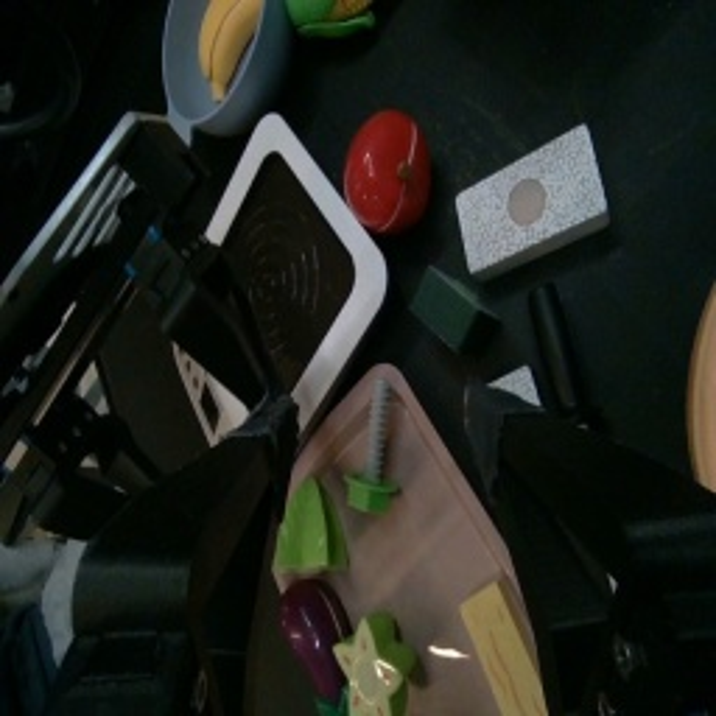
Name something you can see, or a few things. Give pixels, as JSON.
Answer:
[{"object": "dark grid", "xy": [283, 267]}, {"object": "apple", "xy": [387, 163]}, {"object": "banana", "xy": [225, 43]}]

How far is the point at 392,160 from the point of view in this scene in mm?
261
